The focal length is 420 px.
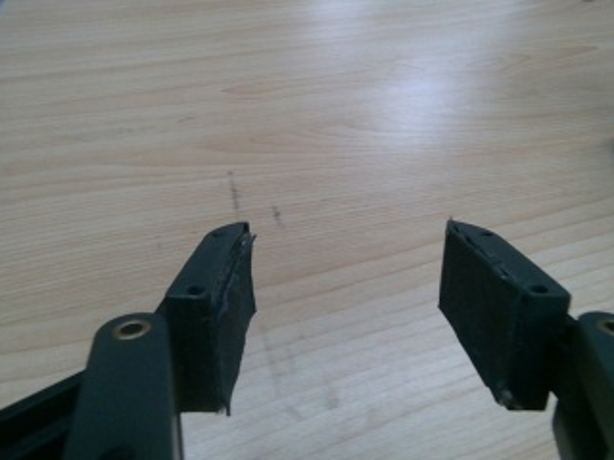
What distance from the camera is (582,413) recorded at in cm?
6.5

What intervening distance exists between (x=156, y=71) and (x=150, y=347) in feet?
0.95

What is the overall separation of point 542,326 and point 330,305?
5.12 inches

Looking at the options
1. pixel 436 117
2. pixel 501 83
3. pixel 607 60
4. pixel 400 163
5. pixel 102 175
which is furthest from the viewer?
pixel 607 60

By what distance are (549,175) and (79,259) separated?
0.28 meters

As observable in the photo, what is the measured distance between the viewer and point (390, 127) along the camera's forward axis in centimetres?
28.0

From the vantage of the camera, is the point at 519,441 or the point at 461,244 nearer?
the point at 461,244

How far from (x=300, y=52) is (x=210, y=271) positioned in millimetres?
291

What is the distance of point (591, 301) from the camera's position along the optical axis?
0.679 feet

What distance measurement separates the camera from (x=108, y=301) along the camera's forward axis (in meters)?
0.19

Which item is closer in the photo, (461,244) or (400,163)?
(461,244)

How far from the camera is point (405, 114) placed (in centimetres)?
29.0

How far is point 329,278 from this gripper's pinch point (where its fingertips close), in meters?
0.10

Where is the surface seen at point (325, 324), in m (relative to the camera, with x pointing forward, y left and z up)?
(0.191, -0.008, -0.044)

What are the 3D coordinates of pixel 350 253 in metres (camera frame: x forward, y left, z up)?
(0.216, -0.022, -0.012)

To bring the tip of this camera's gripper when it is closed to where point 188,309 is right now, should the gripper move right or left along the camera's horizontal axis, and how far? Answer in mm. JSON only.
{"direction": "left", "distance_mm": 30}

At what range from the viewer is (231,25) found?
13.74 inches

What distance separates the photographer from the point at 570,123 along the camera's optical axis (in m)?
0.29

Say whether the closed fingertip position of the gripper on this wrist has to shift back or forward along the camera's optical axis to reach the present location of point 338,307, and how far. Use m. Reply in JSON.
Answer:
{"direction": "forward", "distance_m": 0.085}

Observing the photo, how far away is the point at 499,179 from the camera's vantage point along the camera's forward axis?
256mm

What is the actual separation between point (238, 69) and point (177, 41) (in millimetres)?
64

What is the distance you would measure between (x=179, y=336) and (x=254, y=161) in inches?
7.48

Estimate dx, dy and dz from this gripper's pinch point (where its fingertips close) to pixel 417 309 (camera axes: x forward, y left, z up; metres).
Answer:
(0.087, -0.043, -0.032)

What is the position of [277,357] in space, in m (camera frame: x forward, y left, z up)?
(0.181, 0.013, -0.056)

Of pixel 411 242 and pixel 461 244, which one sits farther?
pixel 411 242

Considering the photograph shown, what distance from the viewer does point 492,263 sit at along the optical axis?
0.08m

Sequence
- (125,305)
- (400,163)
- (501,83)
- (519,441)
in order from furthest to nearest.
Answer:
(501,83) > (400,163) > (125,305) > (519,441)
